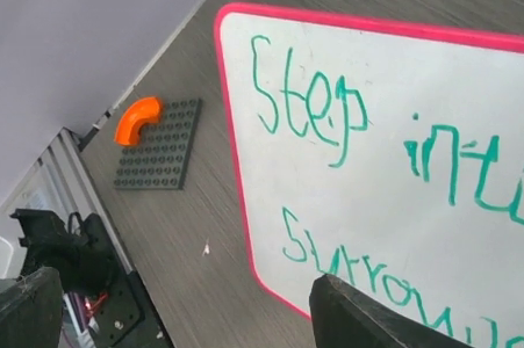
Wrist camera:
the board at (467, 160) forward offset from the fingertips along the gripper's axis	110 millimetres
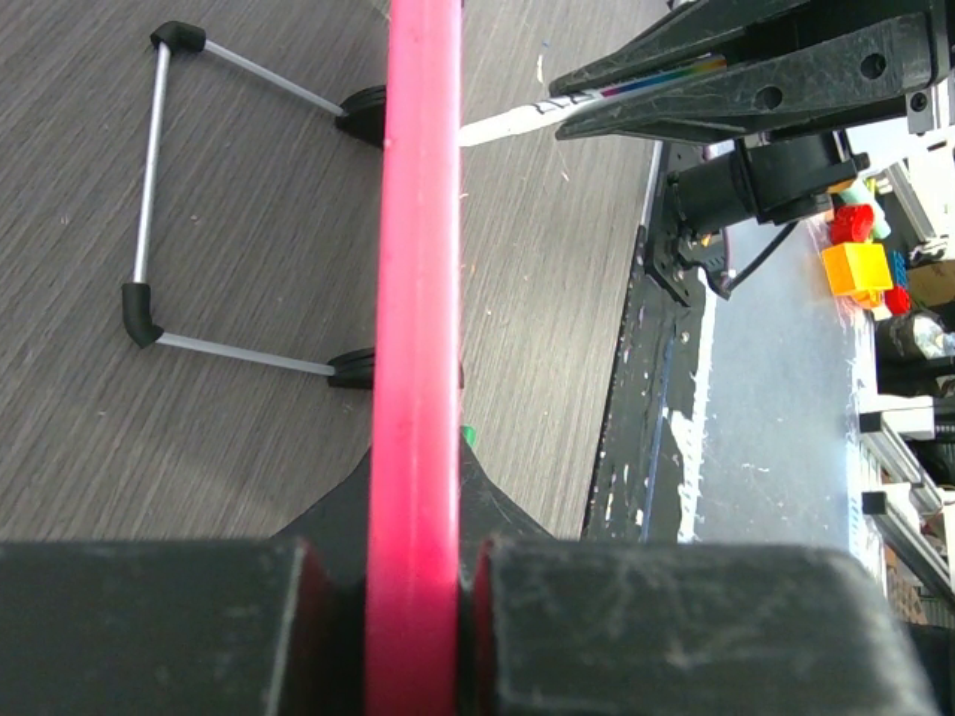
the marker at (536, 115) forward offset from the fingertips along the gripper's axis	158 millimetres
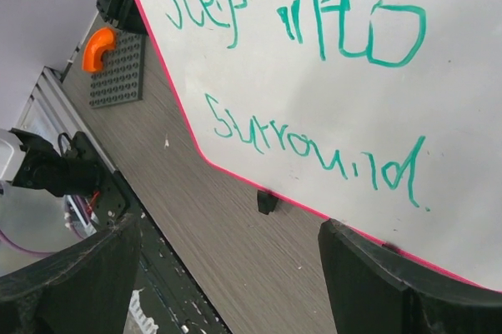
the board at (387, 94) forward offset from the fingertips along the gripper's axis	103 millimetres
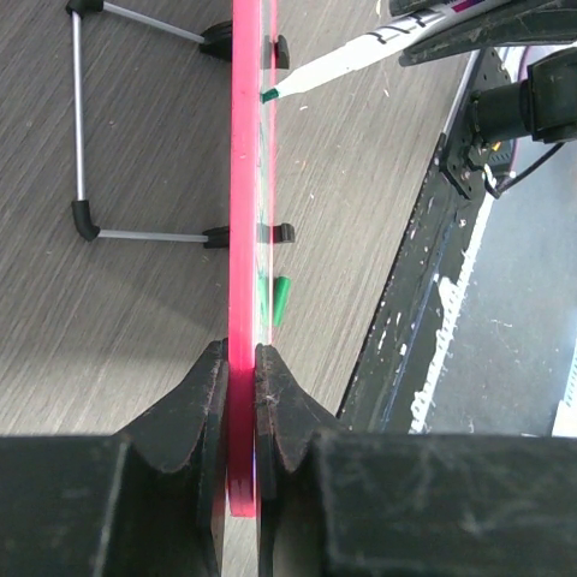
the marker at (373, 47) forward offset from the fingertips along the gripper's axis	98 millimetres
